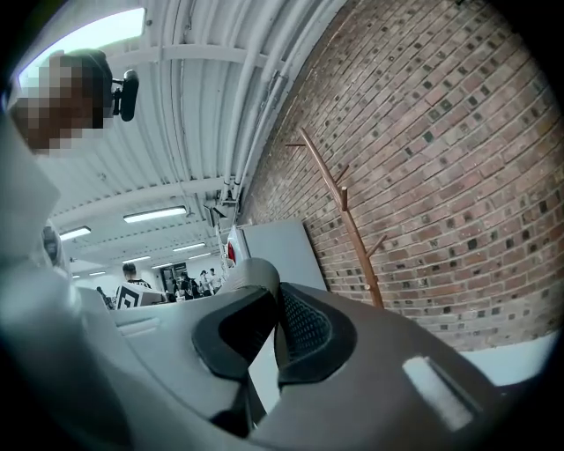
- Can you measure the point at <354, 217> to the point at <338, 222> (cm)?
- approx. 12.5 cm
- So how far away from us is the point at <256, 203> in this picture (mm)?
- approx. 2115 mm
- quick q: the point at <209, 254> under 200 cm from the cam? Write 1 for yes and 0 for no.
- 0
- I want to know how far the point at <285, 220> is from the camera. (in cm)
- approx. 102.3 cm
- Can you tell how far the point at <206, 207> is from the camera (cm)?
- approx. 259.6 cm
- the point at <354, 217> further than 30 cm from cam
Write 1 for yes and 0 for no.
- 1
